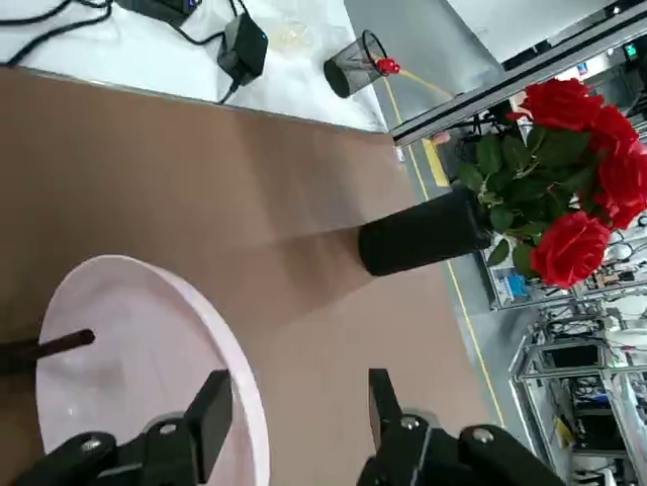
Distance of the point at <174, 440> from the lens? 9.8 centimeters
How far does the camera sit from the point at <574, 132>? 46.6 centimeters
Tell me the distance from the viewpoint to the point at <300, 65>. 67.7 centimeters
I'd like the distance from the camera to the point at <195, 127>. 44.2 centimeters
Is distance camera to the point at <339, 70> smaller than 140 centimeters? yes
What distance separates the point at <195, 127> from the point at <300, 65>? 31.3 centimeters
